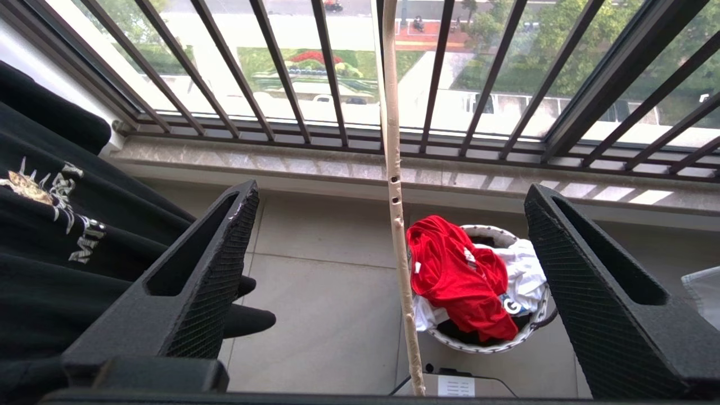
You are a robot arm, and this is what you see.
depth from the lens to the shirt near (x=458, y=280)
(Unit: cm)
That's 96.9 cm.
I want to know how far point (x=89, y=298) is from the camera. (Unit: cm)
36.0 cm.
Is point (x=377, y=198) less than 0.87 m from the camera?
No.
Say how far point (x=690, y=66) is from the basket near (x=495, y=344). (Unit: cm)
Straight line: 76.9 cm.
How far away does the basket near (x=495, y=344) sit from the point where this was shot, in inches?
Around 38.8 in.
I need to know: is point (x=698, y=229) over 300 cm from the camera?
No.
